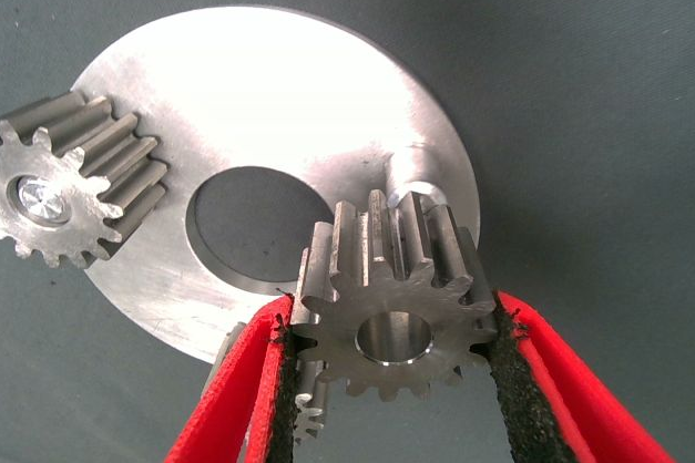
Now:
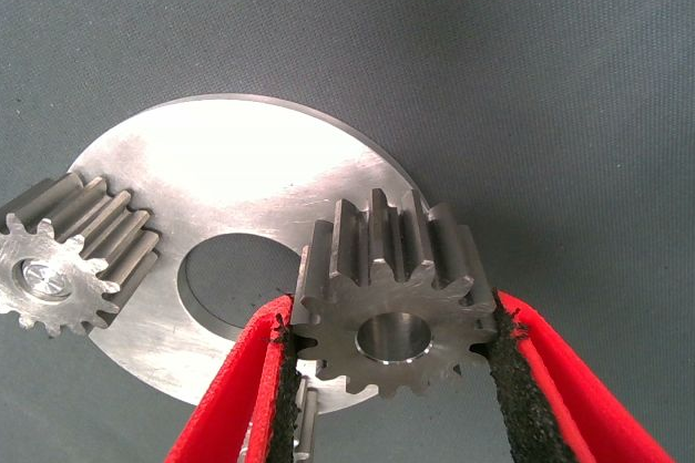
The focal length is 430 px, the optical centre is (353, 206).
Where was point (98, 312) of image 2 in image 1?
[99, 241]
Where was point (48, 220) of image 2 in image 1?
[44, 130]
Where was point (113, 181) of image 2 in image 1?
[119, 102]
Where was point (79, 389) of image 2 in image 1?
[82, 340]
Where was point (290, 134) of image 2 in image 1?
[314, 50]
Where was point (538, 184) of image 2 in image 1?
[584, 119]
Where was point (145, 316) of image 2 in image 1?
[151, 259]
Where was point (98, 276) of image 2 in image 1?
[98, 198]
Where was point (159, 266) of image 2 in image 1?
[166, 203]
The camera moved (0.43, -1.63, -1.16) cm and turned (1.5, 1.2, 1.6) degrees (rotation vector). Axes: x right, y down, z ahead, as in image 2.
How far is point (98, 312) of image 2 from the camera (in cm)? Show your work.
In image 1: (99, 241)
Lens distortion: small
With the camera's turn undone = (99, 241) rotated by (-1.5, -1.2, -1.6) degrees = (87, 260)
Disparity in y = 260 - 312 = -52 px
Pixels from centre = 260 - 206 = 54 px
Depth = (focal length * move down - pixels from centre * move ahead) / disparity = (430 * (-1.63) - 54 * (-1.16)) / (-52) = (-700.9 - (-62.64)) / (-52) = -638.26 / (-52) = 12.3 cm
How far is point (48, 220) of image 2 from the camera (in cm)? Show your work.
In image 1: (44, 130)
Lens distortion: small
With the camera's turn undone = (44, 130) rotated by (-1.5, -1.2, -1.6) degrees = (30, 149)
Disparity in y = 149 - 220 = -71 px
Pixels from centre = 149 - 206 = -57 px
Depth = (focal length * move down - pixels from centre * move ahead) / disparity = (430 * (-1.63) - (-57) * (-1.16)) / (-71) = (-700.9 - 66.12) / (-71) = -767.02 / (-71) = 10.8 cm
